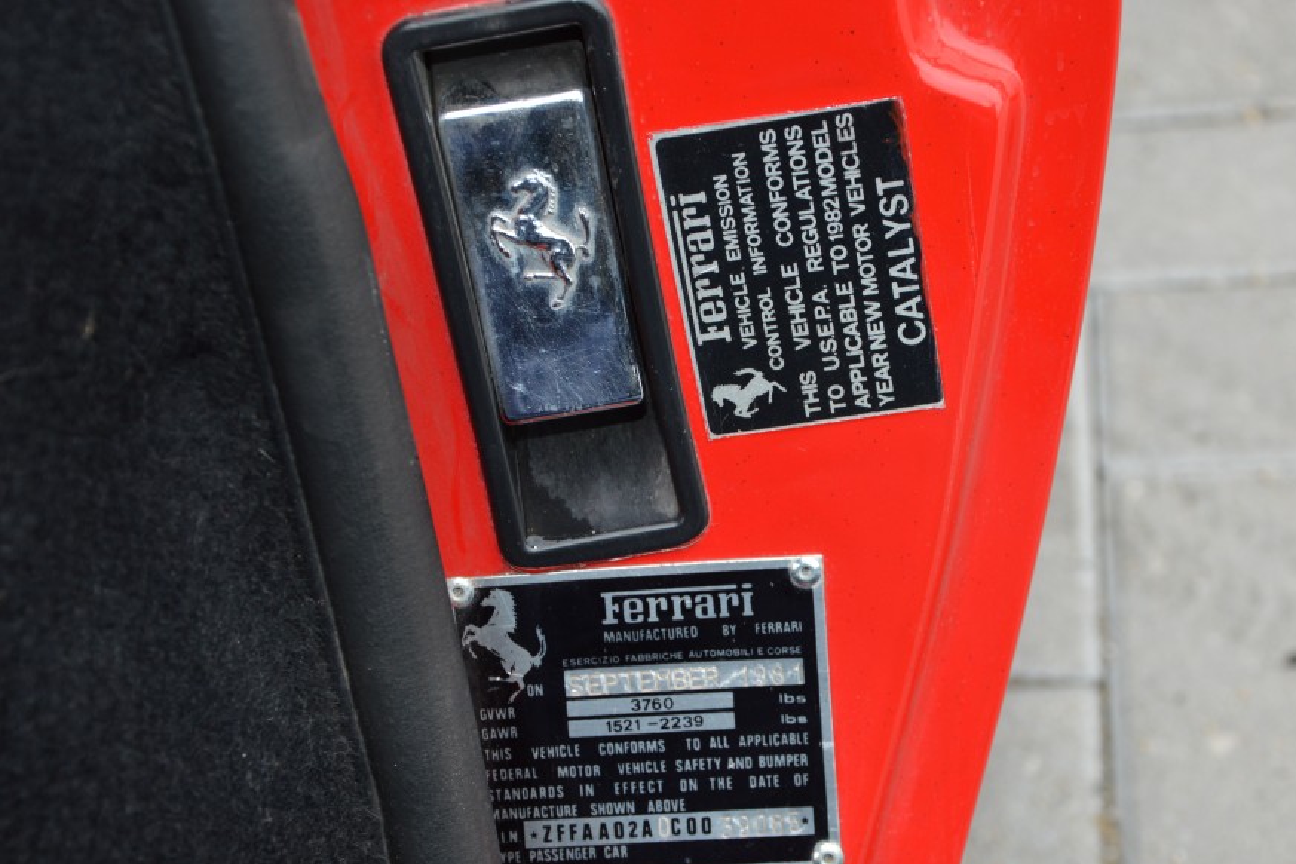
How far is the metal vin identification plate located at (653, 720) from the gray paving stone located at (1265, 707) (inches)? No need to be exact. Digits only. -> 19
At what distance from the camera does the gray paving stone located at (1265, 707) appear (inches)? No need to be exact. Digits only. -> 41
